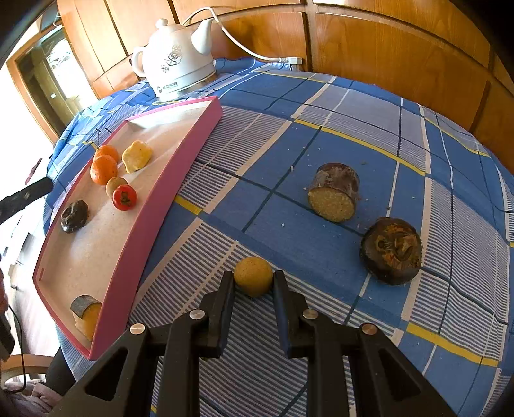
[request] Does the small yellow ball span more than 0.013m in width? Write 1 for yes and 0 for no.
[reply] 1
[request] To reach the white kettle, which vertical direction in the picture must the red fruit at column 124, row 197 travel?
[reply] up
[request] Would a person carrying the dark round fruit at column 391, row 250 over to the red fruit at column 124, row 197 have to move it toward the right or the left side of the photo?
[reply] left
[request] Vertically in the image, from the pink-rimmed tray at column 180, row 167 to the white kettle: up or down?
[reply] up
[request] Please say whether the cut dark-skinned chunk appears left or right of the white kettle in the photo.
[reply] right
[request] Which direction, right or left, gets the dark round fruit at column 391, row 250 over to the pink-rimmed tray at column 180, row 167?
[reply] left
